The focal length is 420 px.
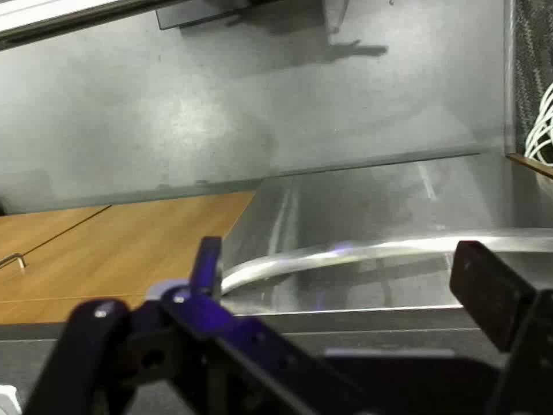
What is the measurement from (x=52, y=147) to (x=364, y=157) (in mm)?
991

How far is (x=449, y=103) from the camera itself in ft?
3.734

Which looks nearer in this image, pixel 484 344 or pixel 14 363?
pixel 484 344

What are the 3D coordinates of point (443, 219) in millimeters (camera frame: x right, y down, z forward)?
(250, 19, 642)

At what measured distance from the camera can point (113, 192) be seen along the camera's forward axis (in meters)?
1.355

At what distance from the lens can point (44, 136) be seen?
1343 millimetres

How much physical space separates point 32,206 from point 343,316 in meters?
1.341

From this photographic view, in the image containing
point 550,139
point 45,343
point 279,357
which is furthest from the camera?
point 550,139

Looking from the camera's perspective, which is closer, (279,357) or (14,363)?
(279,357)

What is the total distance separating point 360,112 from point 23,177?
1111mm

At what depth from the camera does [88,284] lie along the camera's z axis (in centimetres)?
67.5

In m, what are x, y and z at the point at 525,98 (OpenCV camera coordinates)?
(0.633, -0.277, 1.102)

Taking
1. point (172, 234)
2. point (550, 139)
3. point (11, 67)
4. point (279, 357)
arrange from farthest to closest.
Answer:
point (11, 67), point (550, 139), point (172, 234), point (279, 357)

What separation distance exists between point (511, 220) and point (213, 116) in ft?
2.864

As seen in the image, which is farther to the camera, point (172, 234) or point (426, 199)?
point (172, 234)

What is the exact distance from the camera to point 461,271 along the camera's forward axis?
0.156m

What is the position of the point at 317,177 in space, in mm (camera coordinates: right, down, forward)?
(109, -80, 1126)

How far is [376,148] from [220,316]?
1149 mm

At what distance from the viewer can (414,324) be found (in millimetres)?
405

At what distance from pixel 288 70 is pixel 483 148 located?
1.865ft

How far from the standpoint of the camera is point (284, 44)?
116.6 centimetres

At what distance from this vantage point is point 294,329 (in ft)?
1.404

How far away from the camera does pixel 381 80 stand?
1152 millimetres
